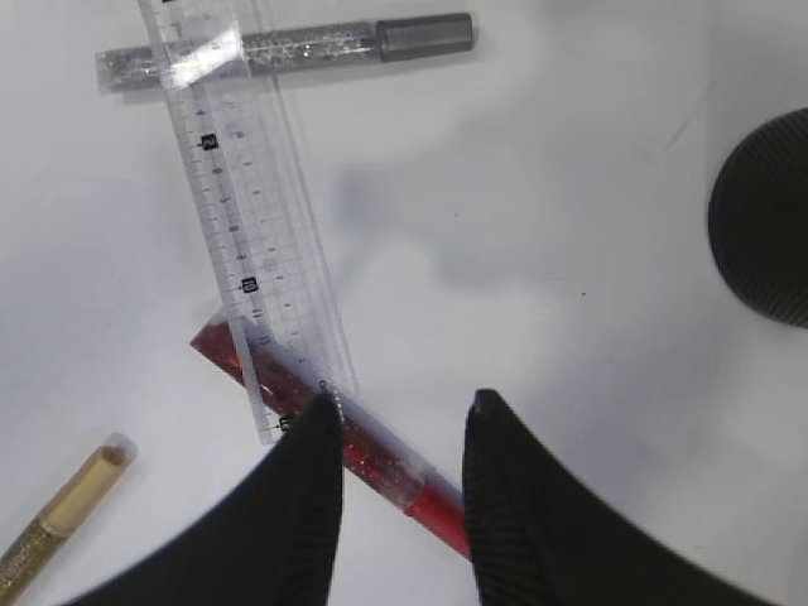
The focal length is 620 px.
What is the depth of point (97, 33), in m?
0.221
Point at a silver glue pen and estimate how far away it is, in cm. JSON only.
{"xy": [279, 47], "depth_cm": 21.0}
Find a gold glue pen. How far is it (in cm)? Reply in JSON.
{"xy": [57, 523], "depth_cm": 22.1}
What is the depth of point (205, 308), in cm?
22.8
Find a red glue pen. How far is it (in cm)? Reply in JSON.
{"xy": [380, 461], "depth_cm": 22.4}
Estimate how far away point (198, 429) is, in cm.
23.0
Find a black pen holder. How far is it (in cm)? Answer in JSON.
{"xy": [764, 215], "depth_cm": 21.4}
